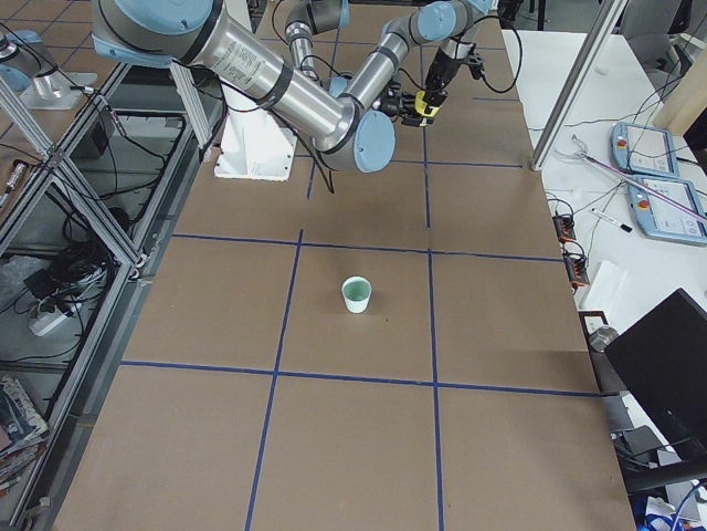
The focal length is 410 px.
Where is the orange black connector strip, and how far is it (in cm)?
(576, 266), 128.1 cm
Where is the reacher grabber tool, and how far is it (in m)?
(633, 180), 1.518 m
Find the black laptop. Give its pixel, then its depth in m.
(661, 360), 0.828 m
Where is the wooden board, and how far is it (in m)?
(686, 102), 1.599 m
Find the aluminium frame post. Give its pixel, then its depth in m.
(598, 40), 1.056 m
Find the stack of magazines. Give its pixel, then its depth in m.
(22, 429), 1.518 m
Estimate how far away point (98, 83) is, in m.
1.789
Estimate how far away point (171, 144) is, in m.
2.604
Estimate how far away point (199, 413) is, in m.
0.965
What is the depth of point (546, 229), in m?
1.289
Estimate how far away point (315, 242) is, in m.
1.261
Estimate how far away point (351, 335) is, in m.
1.079
